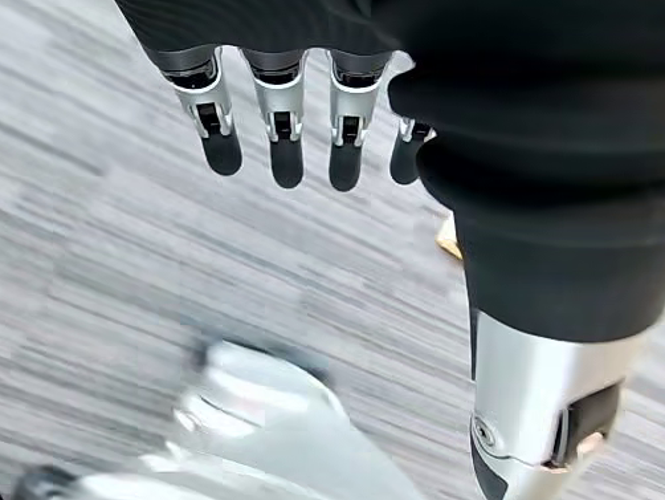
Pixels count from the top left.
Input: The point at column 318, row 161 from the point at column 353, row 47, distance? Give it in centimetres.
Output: 59 centimetres
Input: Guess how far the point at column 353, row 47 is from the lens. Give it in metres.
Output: 0.09 metres
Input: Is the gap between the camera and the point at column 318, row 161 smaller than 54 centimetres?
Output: No
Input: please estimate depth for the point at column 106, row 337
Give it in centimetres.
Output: 54 centimetres
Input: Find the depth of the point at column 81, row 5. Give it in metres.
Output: 0.59 metres
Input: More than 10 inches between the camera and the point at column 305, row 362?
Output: Yes
